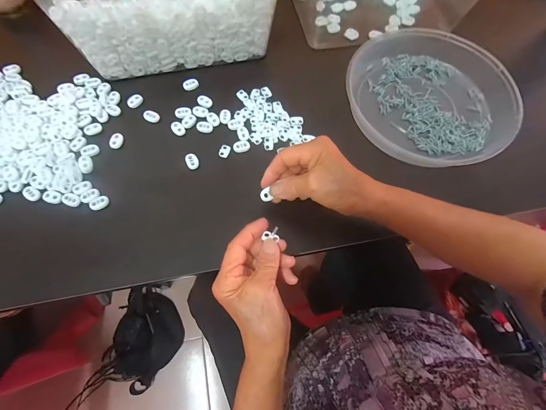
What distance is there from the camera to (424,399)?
0.760 ft

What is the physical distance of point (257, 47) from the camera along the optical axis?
16.74 inches

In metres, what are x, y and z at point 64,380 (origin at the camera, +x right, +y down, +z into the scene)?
(-0.677, 0.569, 0.861)

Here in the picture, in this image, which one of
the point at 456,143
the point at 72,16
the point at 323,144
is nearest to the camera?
the point at 323,144

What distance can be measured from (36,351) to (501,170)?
144.7 centimetres

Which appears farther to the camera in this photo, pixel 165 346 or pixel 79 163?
pixel 165 346

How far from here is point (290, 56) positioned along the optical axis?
0.456 metres

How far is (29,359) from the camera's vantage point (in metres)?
0.758

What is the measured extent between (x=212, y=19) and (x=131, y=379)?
1047 millimetres

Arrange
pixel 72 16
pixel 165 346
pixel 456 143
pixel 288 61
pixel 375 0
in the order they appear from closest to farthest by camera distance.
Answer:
pixel 72 16 < pixel 456 143 < pixel 288 61 < pixel 375 0 < pixel 165 346

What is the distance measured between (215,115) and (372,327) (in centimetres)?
36.4

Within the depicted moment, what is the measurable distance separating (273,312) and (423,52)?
1.565 feet

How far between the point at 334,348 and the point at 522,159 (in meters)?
0.765

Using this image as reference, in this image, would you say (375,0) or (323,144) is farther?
(375,0)

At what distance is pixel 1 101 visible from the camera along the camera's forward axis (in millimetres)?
384

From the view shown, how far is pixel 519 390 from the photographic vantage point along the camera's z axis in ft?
0.751

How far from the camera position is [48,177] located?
1.117 feet

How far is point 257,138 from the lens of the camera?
0.386 m

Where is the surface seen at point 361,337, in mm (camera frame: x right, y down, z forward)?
(113, 171, 353)

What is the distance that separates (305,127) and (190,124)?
18.8cm

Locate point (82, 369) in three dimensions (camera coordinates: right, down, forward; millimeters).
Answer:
(-670, 579, 932)

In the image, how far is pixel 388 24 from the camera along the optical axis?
0.492 m

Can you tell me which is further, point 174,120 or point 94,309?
point 94,309
